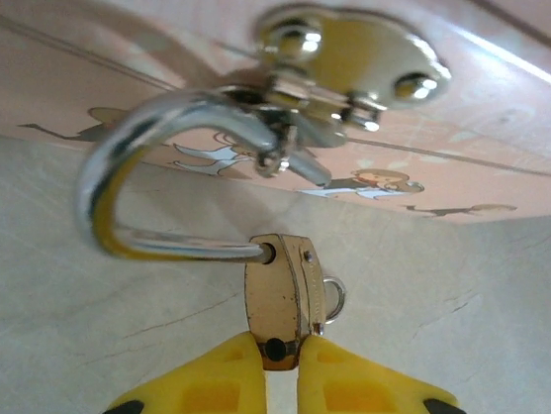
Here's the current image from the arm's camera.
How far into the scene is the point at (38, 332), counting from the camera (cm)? It's about 8.9 cm away.
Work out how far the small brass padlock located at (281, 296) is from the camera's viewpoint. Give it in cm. Its depth is about 9.2 cm.
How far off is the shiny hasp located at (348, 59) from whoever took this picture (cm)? The depth is 4.4 cm.
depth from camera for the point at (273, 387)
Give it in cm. Roughly 6.7 cm.
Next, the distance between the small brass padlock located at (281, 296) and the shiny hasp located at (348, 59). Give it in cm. Approximately 6.2 cm.
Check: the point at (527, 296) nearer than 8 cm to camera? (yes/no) no
